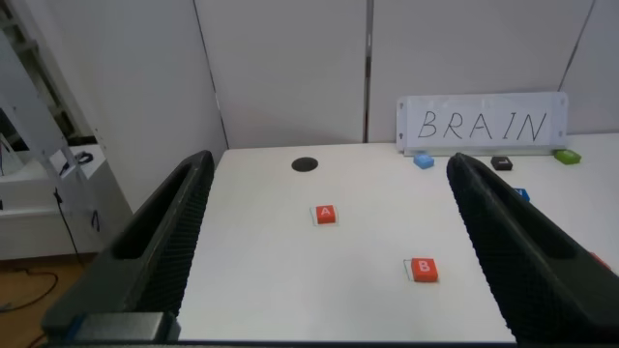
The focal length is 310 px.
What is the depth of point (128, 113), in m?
0.502
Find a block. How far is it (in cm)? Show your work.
Position in the image: (422, 265)
Edge pixels: (412, 270), (436, 270)
Span in pixels = 436 − 412 = 24 px
Physical span ≈ 3.3 cm
Depth = focal length × physical span ÷ span in pixels = 310 × 3.3 ÷ 24 = 42.6 cm
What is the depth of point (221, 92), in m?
0.718
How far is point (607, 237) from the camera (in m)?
0.468
